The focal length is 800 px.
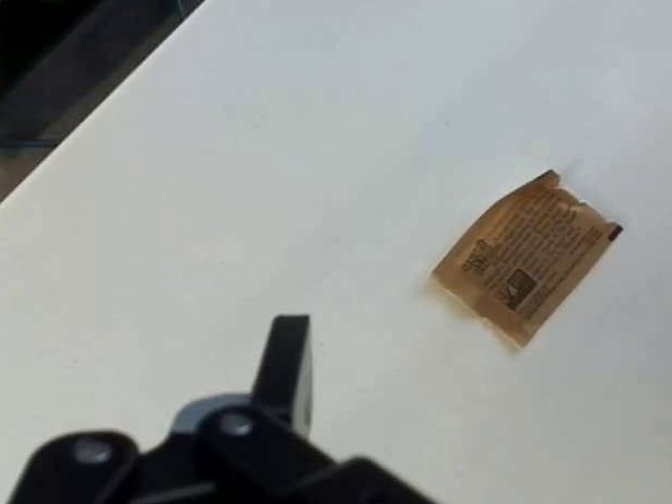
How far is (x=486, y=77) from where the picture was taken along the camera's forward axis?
302mm

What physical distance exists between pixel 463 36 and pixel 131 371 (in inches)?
7.14

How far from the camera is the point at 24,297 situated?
30.9 cm

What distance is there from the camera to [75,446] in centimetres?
10.9

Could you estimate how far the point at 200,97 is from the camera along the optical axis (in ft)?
0.98

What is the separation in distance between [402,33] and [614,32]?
0.270 feet

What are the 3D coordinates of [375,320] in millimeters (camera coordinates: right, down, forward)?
(16, 28, 320)

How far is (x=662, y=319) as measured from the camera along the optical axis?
0.33 m

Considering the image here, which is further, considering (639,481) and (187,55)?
(639,481)

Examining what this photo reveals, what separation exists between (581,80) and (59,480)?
10.12 inches

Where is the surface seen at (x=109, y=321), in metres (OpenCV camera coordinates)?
(-0.086, 0.027, 0.313)

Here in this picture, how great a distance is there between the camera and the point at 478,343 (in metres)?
0.33

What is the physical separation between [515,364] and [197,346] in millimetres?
129

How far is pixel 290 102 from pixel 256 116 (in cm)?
1.4

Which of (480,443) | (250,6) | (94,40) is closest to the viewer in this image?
(250,6)

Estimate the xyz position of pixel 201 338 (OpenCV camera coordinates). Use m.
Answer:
(-0.052, 0.034, 0.317)

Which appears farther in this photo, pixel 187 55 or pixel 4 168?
pixel 4 168

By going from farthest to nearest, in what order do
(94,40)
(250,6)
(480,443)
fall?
(94,40) > (480,443) > (250,6)

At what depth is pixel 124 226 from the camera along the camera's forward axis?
0.31 metres

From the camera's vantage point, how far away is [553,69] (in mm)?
303

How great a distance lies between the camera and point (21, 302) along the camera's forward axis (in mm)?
309

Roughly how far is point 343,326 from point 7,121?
95.1cm

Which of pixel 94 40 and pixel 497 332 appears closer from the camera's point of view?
pixel 497 332
